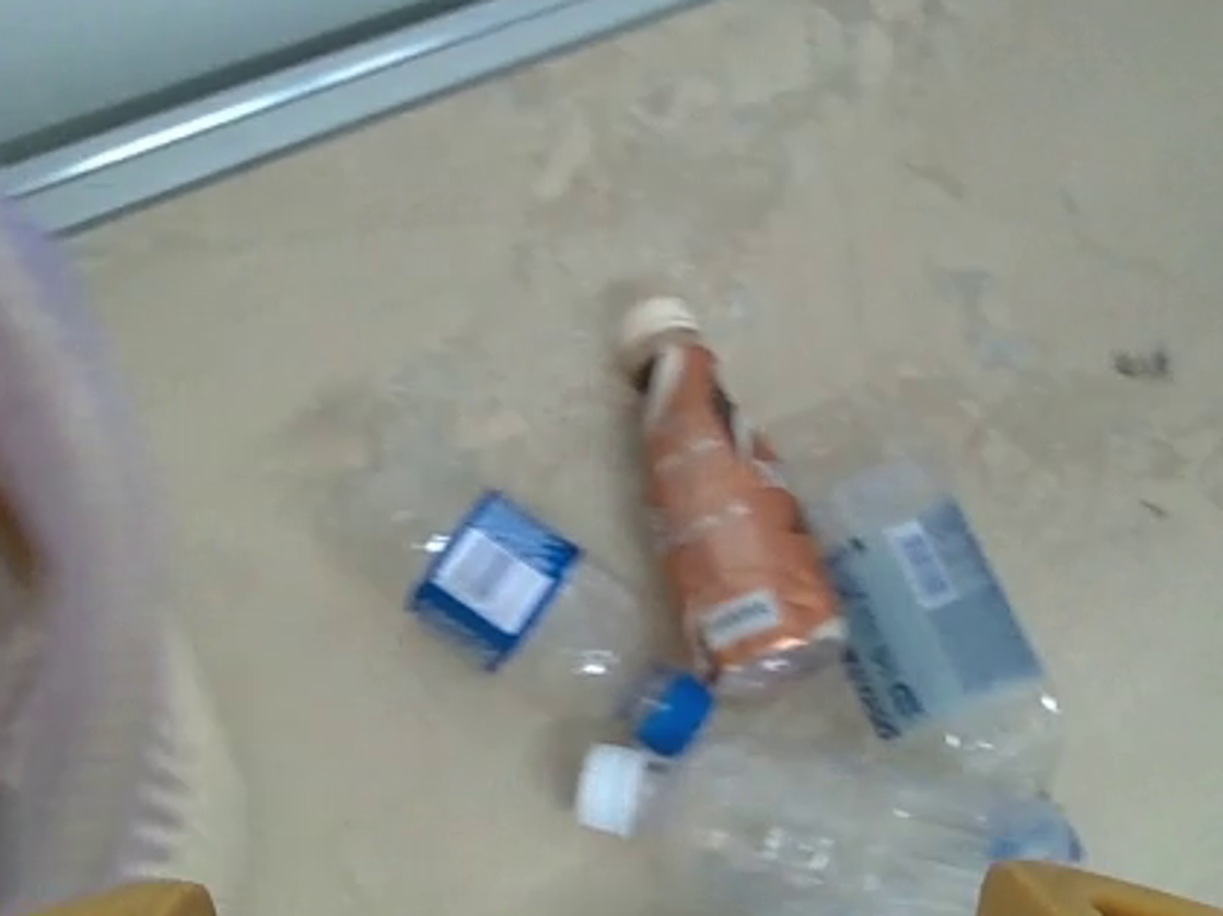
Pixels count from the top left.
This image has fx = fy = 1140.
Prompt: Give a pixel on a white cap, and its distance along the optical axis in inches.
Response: (611, 789), 16 inches

